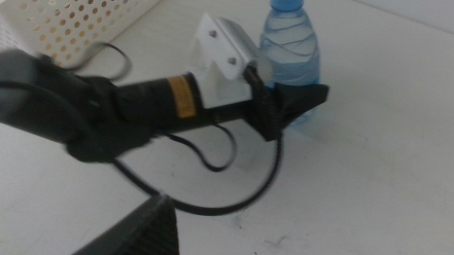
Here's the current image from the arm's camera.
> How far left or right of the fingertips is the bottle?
left: 1.4 cm
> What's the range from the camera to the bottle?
around 44.3 cm
